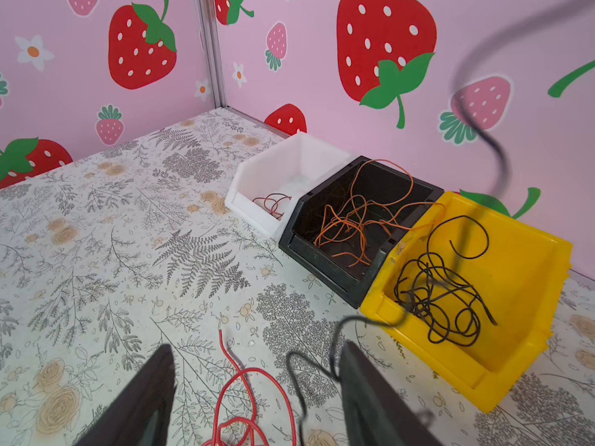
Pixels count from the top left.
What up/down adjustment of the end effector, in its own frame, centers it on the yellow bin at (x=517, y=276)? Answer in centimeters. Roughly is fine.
13 down
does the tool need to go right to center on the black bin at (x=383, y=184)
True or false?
True
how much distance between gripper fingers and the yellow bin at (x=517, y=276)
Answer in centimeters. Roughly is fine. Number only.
37
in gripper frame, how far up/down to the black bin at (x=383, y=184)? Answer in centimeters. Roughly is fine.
7 down
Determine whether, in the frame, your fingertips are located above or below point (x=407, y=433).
Above
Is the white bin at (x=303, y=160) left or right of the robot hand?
right
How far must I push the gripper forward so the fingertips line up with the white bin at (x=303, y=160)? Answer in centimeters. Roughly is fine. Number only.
43
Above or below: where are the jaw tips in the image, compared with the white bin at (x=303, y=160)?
Below
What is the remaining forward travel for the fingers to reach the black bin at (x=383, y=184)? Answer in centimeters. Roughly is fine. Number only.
30
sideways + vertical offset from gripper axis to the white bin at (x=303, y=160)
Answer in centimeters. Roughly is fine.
9 right, then 8 down
